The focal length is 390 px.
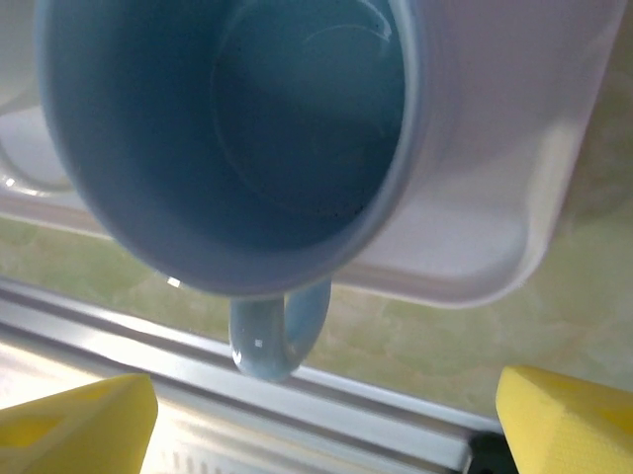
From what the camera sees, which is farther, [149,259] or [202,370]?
[202,370]

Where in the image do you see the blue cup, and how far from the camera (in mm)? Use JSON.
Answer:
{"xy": [237, 148], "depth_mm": 168}

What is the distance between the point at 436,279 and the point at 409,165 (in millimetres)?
102

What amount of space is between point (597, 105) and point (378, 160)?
0.077 meters

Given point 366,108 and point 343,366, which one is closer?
point 366,108

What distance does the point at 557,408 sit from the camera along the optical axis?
71 mm

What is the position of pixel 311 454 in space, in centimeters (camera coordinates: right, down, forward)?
(-0.5, 12.8, 22.5)

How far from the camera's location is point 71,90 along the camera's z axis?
0.093 meters

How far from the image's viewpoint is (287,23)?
14.7 centimetres

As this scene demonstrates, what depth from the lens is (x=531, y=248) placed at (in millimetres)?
146

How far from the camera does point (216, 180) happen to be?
0.147 metres

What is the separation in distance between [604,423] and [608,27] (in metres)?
0.118

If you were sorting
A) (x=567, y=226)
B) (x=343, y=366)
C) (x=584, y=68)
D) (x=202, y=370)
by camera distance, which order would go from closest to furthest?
1. (x=584, y=68)
2. (x=567, y=226)
3. (x=343, y=366)
4. (x=202, y=370)

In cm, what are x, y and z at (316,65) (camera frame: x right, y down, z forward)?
(-0.1, -6.7, 14.9)

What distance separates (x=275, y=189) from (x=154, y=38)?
73 millimetres

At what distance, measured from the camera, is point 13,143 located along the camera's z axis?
209mm

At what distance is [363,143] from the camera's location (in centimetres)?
15.3

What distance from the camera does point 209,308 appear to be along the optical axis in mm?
211
